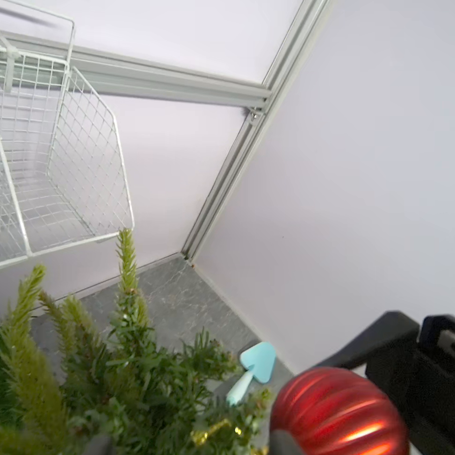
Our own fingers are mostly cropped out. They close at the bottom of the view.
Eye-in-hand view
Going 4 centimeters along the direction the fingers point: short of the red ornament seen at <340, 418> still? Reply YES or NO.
NO.
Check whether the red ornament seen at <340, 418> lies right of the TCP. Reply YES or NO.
YES.
